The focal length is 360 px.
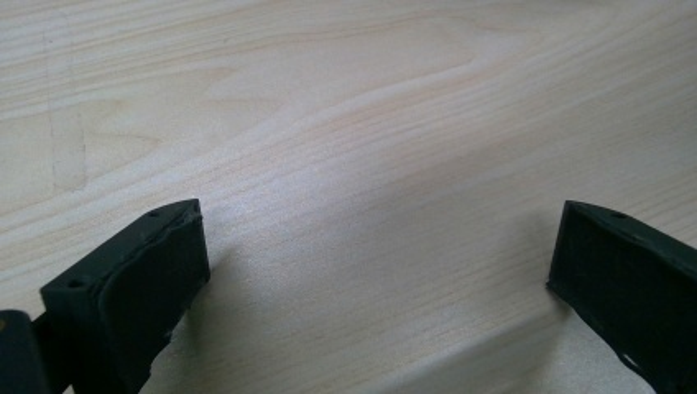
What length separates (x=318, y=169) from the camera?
11.7 cm

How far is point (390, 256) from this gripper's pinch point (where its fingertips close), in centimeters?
1.3

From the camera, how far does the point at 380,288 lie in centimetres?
10.2

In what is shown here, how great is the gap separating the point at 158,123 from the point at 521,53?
0.138m

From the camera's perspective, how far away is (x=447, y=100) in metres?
0.129

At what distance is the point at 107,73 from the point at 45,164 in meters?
0.041

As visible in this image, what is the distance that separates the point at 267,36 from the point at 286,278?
0.096m

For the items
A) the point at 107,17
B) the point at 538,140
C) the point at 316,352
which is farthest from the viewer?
the point at 107,17

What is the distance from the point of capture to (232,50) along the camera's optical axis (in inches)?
5.44

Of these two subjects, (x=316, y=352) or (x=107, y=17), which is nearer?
(x=316, y=352)

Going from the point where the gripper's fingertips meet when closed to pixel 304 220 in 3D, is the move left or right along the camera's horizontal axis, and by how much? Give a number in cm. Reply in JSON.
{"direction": "left", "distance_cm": 2.3}

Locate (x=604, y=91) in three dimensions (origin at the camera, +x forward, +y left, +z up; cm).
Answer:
(13.1, -9.5, 3.9)

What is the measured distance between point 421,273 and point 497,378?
0.033 m

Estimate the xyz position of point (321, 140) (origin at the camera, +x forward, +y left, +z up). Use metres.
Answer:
(0.122, 0.009, 0.019)

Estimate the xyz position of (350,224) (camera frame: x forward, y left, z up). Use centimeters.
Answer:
(11.0, -0.1, -0.8)

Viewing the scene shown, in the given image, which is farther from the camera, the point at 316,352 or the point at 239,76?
the point at 239,76

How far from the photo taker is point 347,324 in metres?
0.098

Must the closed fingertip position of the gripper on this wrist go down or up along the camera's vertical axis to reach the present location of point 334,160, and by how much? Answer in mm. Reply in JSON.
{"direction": "up", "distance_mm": 20}

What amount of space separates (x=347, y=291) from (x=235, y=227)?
0.039 metres

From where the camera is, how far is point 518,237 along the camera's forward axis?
0.356ft

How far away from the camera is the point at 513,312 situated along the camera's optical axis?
0.100 meters

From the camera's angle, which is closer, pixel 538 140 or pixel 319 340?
pixel 319 340

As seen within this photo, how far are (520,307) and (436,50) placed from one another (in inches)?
3.85

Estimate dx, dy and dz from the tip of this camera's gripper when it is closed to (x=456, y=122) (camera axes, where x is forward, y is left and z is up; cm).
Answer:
(1.2, -2.8, 3.4)

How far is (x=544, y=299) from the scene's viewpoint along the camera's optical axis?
3.99 inches

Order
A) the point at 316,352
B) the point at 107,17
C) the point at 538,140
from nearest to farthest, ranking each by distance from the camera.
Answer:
1. the point at 316,352
2. the point at 538,140
3. the point at 107,17

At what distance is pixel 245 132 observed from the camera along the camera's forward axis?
12.3 centimetres
